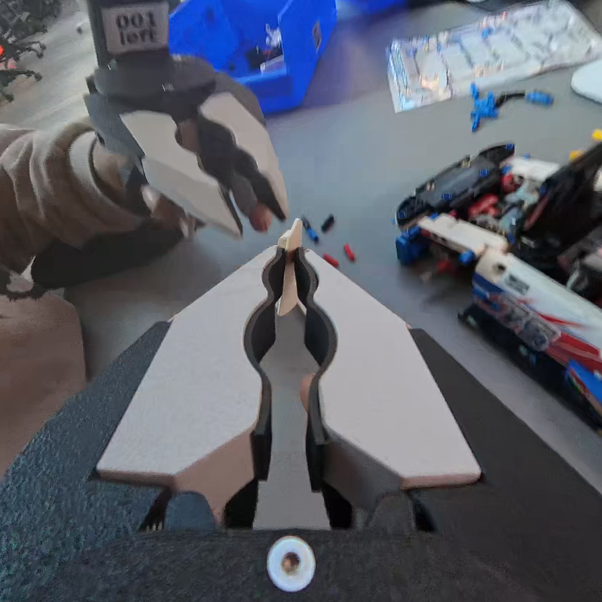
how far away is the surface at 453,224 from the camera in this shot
253 millimetres

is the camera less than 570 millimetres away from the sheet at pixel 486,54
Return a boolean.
True

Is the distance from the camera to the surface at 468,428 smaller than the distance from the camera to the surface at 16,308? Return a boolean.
True

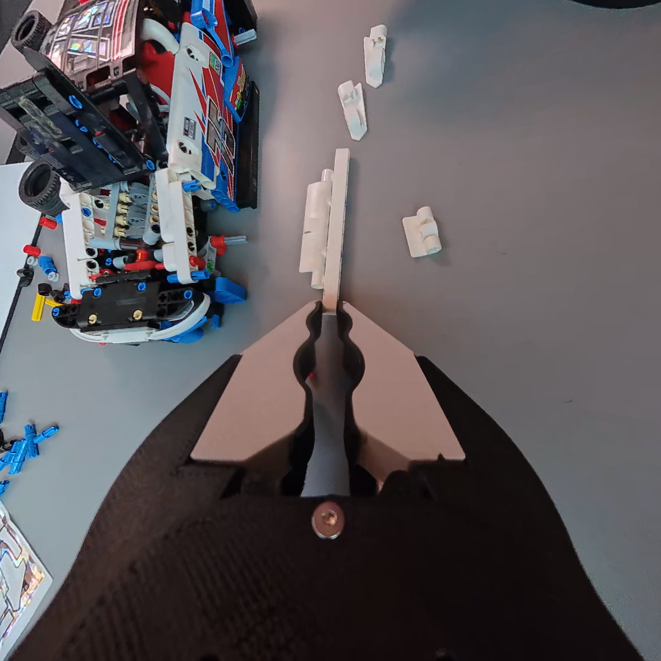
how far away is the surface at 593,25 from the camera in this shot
146 millimetres

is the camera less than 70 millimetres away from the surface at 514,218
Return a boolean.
False

